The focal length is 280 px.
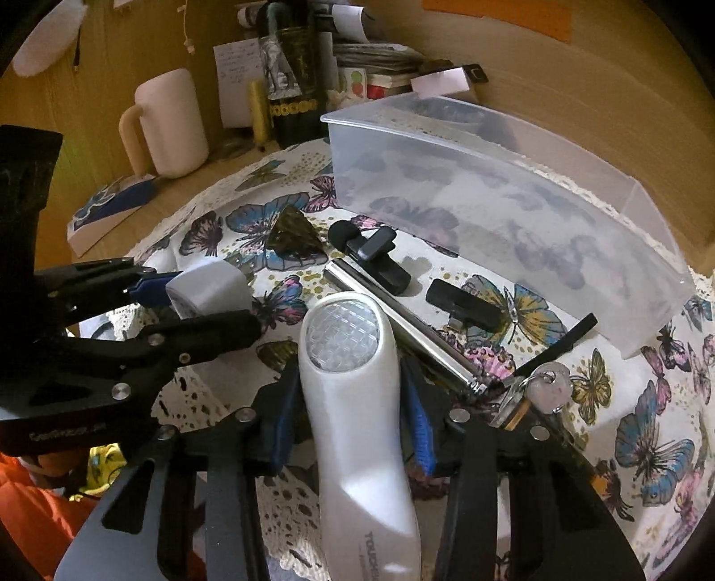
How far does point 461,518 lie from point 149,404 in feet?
0.309

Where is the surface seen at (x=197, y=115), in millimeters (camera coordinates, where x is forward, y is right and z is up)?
(267, -204, 241)

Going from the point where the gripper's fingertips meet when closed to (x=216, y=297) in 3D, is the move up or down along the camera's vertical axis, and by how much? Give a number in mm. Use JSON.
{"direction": "up", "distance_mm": 36}

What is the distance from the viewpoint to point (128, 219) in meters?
0.251

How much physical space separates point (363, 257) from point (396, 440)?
0.098 metres

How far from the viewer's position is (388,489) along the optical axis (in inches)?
2.78

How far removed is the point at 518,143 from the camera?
21.5 cm

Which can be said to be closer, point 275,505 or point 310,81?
point 275,505

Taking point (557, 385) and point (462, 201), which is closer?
point (557, 385)

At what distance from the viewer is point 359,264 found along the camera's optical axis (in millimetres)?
162

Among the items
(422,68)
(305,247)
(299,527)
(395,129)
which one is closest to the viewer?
(299,527)

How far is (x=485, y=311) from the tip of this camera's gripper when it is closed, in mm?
80

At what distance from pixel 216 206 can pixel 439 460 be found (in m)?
0.227

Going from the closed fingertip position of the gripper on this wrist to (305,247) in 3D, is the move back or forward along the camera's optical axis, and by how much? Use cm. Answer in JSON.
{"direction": "forward", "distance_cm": 4.5}

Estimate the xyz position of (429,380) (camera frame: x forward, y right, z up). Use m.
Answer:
(0.121, 0.037, -0.039)

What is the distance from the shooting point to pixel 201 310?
105mm

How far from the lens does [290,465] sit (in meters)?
0.098

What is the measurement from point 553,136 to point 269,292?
0.282 m

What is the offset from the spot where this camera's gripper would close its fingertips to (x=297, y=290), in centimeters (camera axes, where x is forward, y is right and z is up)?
(2.9, -3.2, 4.0)

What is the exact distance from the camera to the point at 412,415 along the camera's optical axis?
0.287 feet

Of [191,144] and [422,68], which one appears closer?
[422,68]

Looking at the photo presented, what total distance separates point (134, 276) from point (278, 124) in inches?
10.59

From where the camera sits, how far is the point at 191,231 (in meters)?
0.182

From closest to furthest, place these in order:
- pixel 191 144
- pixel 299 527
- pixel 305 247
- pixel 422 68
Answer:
pixel 299 527 < pixel 305 247 < pixel 422 68 < pixel 191 144

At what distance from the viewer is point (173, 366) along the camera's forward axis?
0.282 ft

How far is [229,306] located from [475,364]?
0.120m

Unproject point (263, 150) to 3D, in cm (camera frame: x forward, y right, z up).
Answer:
(32.5, -11.8, 19.8)
